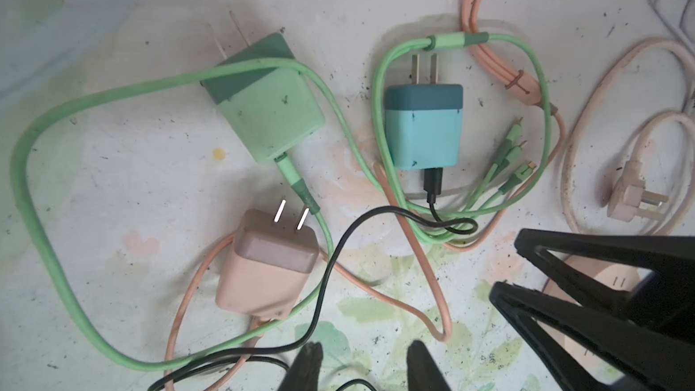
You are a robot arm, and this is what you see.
Which way should the end effector shift to line up with the teal charger seen at (424,108), left or right?
Right.
Where along the depth axis is the plug seen at (266,269), counting from the camera? Round it. Say it as you would aloud.
Fifteen centimetres.
how far do the fingers have to go forward to get to the teal charger seen at (424,108)
Round it. Say it as you would aloud.
Ten centimetres.
Up-down offset from the TCP line to the teal charger seen at (424,108), per the wrist camera? Round it. Say it as you would aloud.
Up five centimetres.
Tell me the sideways offset of the plug seen at (266,269) relative to the end effector. Round it. Say it as you would aloud.
Left five centimetres.
